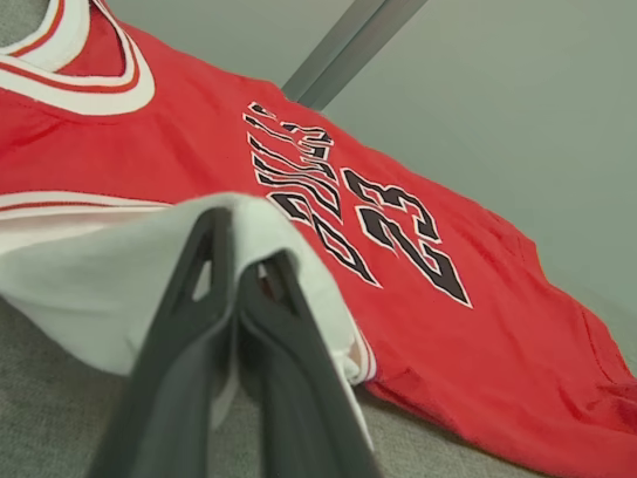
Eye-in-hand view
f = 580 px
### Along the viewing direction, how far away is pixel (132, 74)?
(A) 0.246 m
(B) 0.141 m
A

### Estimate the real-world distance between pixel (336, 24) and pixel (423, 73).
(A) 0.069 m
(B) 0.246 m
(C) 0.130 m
C

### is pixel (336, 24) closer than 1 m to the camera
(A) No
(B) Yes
B

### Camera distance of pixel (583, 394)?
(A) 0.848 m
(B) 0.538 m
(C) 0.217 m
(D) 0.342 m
D

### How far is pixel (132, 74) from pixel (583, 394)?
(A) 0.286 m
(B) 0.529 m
A

